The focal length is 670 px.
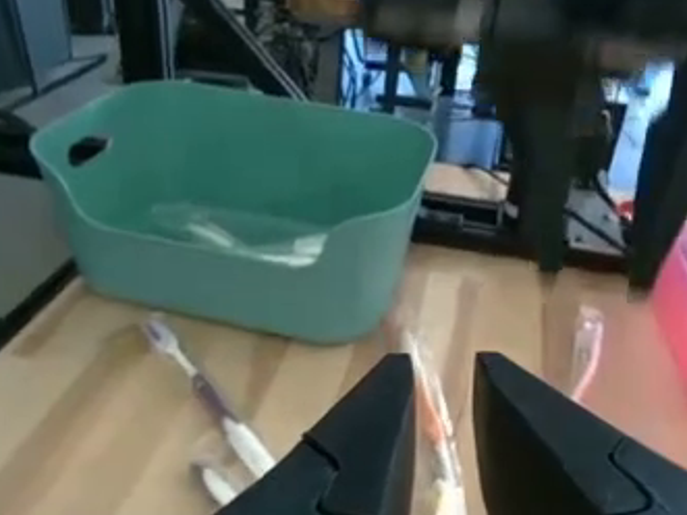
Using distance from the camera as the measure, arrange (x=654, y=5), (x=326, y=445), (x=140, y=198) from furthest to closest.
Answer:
(x=140, y=198)
(x=654, y=5)
(x=326, y=445)

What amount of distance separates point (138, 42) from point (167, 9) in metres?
0.040

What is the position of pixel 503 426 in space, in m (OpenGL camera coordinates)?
(0.021, -0.022, -0.086)

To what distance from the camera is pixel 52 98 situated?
11.002 ft

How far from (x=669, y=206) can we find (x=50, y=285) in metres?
0.476

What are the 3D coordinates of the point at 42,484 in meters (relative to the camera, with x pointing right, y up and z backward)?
(-0.167, -0.127, -0.383)

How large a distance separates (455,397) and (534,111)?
0.287 m

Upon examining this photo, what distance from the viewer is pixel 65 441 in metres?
0.411

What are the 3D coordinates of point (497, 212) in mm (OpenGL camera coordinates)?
(149, 43, -646)

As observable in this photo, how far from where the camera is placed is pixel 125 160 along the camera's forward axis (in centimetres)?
59.8

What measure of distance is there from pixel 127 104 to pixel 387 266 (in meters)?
0.280

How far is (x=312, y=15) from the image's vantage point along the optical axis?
5.330 feet

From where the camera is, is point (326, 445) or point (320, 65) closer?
point (326, 445)

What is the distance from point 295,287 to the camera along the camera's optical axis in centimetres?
46.3

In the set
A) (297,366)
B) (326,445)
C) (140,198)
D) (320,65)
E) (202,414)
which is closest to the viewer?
(326,445)

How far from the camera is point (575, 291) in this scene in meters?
0.574

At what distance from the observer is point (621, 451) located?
70 millimetres

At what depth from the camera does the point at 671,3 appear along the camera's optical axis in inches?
7.80

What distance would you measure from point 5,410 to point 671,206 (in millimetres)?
401

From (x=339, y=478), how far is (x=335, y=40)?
1685 mm

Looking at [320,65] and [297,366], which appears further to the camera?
[320,65]

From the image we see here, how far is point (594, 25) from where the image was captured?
0.666ft
